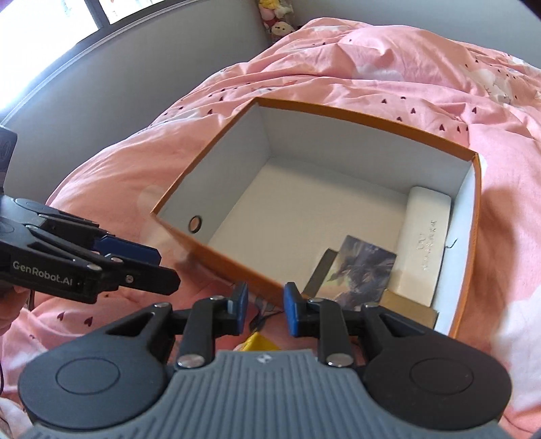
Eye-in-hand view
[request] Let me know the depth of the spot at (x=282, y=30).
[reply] 1628 mm
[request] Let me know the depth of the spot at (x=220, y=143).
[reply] 300 mm
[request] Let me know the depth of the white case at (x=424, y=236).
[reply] 256 mm
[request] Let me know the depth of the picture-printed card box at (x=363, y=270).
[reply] 228 mm
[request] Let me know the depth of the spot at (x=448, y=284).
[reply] 192 mm
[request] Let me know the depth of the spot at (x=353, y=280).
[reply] 225 mm
